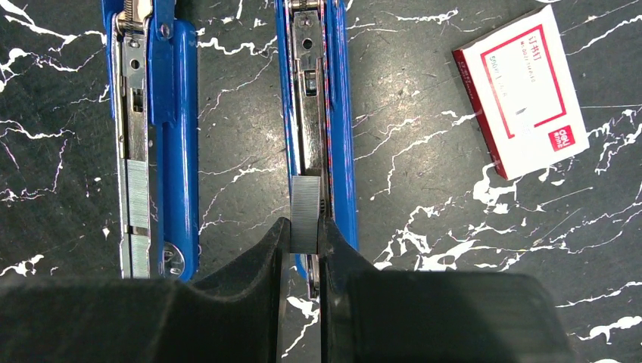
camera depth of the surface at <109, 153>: 18.6 centimetres
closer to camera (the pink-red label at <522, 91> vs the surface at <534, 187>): The pink-red label at <522, 91>
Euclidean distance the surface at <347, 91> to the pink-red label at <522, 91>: 7.9 centimetres
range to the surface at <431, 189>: 17.7 centimetres
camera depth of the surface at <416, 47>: 15.5 centimetres
